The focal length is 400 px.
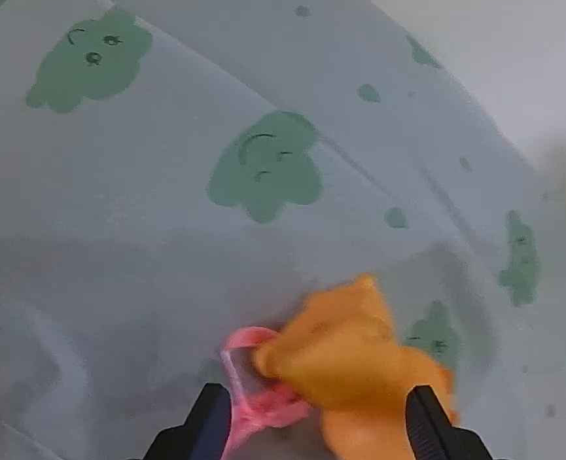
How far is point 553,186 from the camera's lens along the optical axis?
26.2 centimetres

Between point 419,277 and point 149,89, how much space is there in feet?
0.499

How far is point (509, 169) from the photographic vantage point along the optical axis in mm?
251

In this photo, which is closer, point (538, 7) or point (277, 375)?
point (277, 375)

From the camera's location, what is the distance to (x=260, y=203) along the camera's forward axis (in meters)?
0.164

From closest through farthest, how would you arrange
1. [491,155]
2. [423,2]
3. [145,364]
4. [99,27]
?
[145,364] → [99,27] → [423,2] → [491,155]

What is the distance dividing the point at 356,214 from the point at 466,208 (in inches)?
3.24

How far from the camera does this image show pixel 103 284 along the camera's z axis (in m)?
0.129

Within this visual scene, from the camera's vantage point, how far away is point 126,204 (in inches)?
5.54

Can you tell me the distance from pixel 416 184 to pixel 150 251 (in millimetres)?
139

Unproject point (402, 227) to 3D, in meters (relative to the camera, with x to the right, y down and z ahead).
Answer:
(0.058, -0.002, 0.192)

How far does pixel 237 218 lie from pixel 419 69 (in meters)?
0.164

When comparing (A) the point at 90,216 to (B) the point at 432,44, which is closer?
(A) the point at 90,216

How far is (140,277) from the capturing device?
0.135 metres

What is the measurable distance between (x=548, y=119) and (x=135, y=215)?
0.854 ft

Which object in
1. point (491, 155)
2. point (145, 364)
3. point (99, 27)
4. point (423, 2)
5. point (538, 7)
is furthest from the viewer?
point (491, 155)

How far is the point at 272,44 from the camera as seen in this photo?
19.2cm

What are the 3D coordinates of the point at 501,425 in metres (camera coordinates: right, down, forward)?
(0.124, 0.109, 0.184)

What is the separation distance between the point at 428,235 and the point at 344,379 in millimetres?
104

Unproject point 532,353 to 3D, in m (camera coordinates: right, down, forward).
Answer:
(0.159, 0.075, 0.212)

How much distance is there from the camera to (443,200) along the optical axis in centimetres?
21.2

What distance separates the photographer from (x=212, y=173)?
0.159 meters

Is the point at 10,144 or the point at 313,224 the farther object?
the point at 313,224
